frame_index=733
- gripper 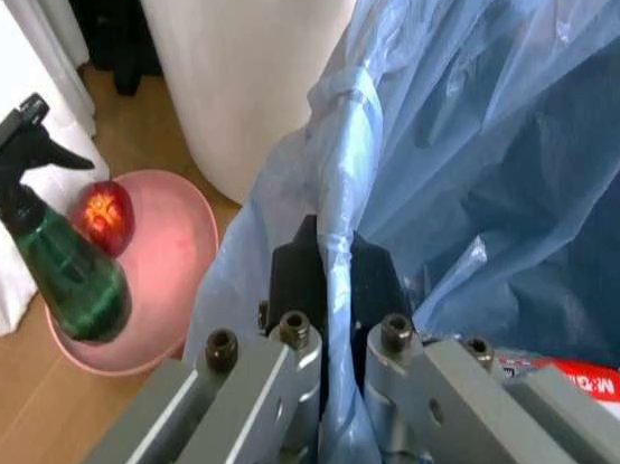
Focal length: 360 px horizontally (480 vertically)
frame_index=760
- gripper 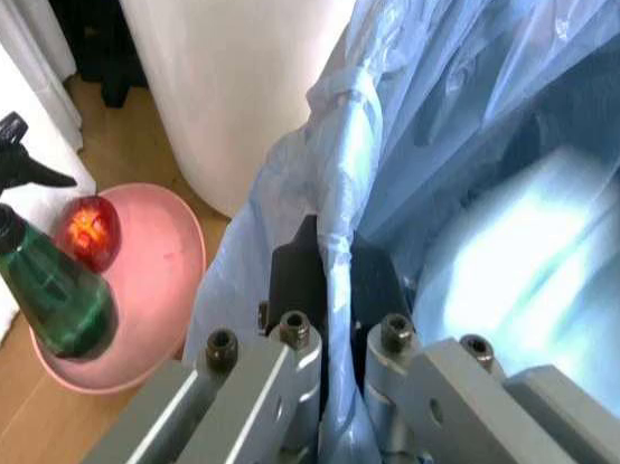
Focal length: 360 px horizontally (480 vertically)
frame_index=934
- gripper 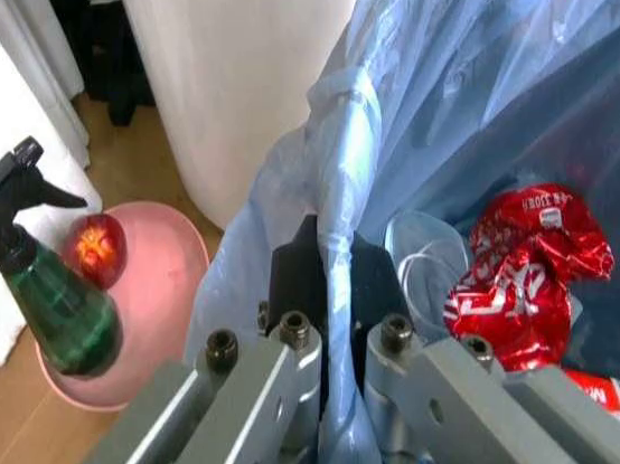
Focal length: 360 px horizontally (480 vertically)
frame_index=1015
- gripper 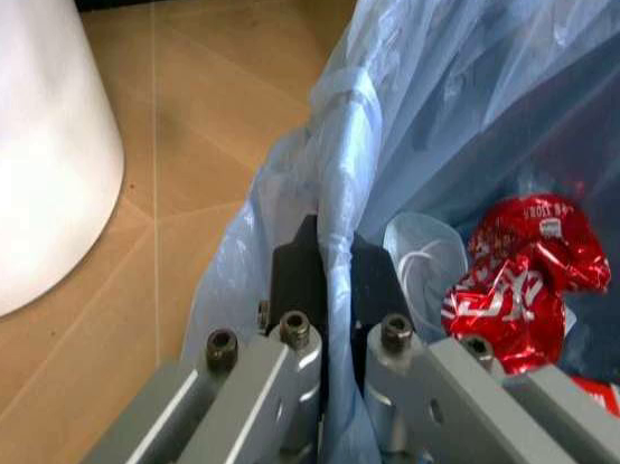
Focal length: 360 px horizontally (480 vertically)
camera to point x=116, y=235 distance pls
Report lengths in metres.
0.512m.
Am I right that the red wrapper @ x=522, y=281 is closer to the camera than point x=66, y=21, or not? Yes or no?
Yes.
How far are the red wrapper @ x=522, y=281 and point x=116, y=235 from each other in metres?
0.502m.
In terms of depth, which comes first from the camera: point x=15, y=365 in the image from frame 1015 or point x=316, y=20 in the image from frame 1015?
Point x=15, y=365 in the image from frame 1015.
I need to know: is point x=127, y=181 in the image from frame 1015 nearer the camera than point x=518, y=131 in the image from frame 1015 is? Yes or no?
No.
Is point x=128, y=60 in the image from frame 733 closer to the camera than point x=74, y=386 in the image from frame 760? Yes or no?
No.
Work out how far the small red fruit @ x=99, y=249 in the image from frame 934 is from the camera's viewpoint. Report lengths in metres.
0.402m.
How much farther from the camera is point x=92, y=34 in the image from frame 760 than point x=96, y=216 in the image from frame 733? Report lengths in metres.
0.170m.
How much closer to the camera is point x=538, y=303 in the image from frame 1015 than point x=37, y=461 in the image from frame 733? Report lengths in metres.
0.151m.
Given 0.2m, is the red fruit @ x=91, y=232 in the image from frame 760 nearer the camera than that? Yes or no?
No.
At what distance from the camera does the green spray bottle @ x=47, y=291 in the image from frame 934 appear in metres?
0.324m.
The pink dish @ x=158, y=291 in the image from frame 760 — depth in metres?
0.444m.
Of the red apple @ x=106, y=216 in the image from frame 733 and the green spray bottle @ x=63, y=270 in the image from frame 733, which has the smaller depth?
The green spray bottle.
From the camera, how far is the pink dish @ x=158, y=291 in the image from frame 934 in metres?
0.458m.
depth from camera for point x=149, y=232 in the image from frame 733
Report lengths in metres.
0.470m.
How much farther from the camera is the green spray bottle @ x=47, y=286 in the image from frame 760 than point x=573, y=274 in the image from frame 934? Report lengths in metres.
0.115m.
